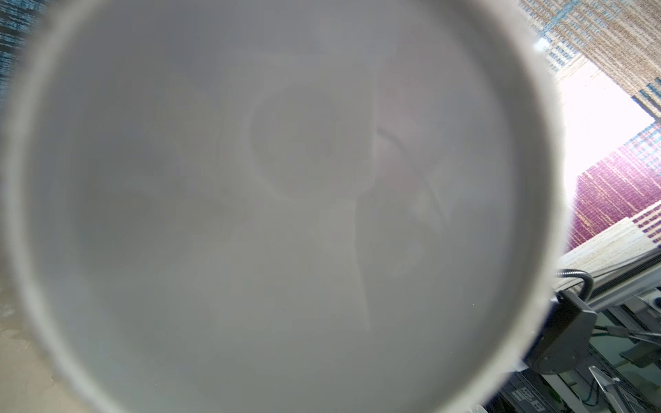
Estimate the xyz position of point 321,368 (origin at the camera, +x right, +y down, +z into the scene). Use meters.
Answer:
(0.001, 0.047, 0.068)

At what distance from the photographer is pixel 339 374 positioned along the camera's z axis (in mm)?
99

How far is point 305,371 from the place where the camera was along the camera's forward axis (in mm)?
68

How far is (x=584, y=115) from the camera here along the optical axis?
51.1cm

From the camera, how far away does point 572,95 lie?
1.672ft

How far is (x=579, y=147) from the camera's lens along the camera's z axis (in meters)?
0.52

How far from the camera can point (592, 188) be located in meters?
0.53

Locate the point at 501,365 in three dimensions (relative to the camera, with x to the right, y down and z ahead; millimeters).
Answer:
(99, 83, 124)

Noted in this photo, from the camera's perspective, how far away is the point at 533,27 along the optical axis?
19.96 inches

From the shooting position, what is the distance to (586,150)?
20.58 inches

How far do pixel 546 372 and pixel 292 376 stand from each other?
0.44 meters

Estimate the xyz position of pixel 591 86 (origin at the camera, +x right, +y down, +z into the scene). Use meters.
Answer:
(0.593, -0.226, 0.498)

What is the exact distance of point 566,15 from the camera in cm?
48.8
